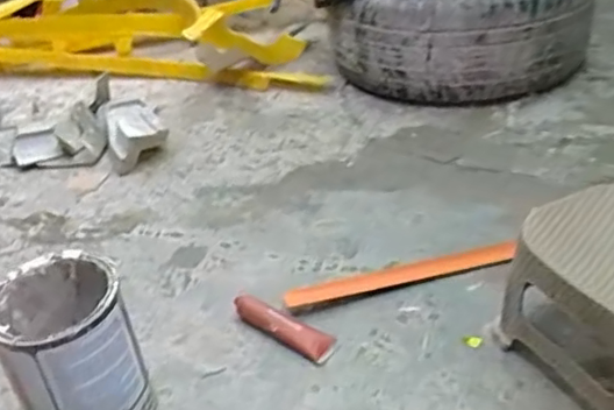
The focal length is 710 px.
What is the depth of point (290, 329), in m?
1.020
